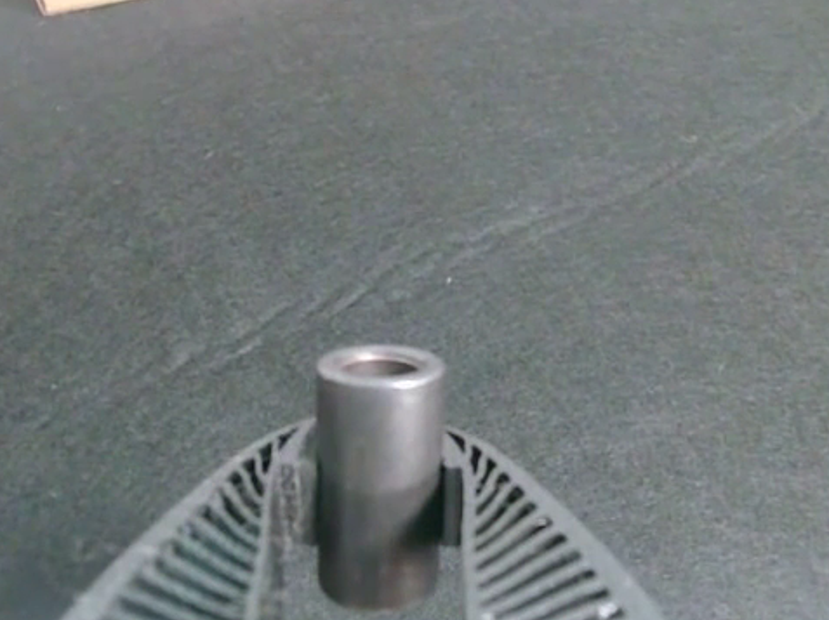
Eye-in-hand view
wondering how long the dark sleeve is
41 millimetres.

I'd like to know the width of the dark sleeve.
19 millimetres.

